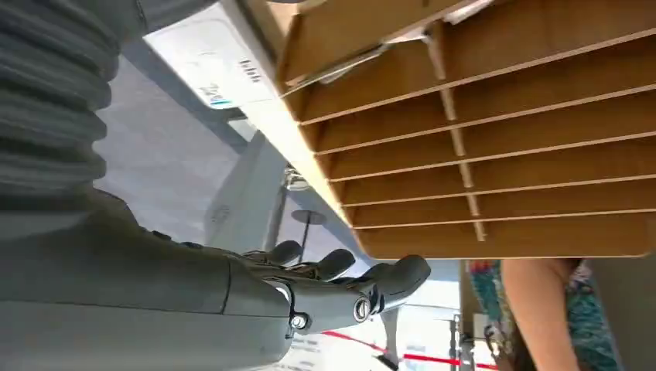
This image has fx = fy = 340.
The 3D distance between the pale card @ (x=341, y=65) and the box @ (x=503, y=148) comes to 0.108 metres.
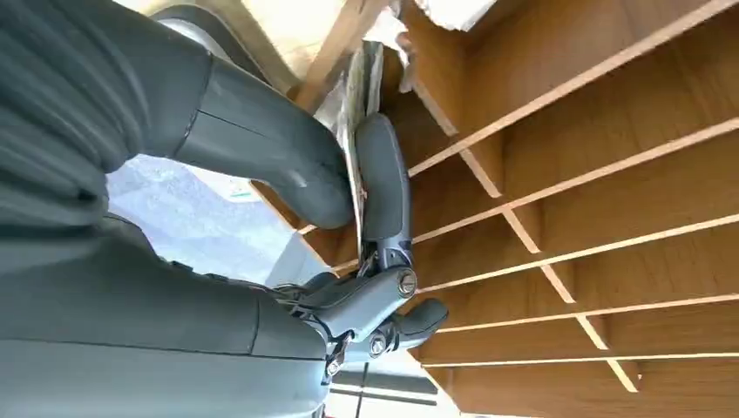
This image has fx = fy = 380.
The 3D distance between the spot at (x=290, y=277) and the spot at (x=256, y=32) comes to 1.228 metres.
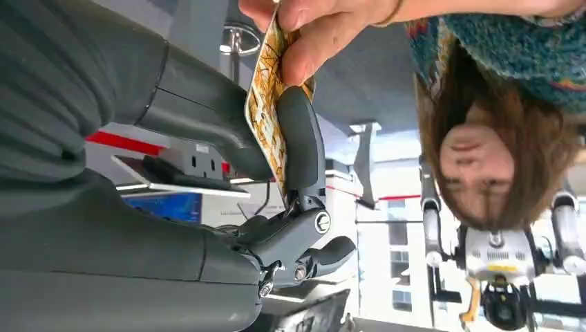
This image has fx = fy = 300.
The 3D distance between the spot at (x=488, y=318) and the spot at (x=467, y=313) comes to 0.133 metres.
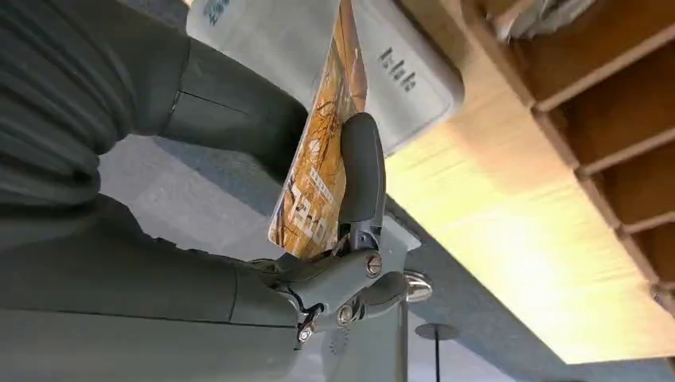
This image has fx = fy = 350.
The 3D distance between the spot at (x=214, y=38) and the spot at (x=407, y=263) comes to 1.614 metres.
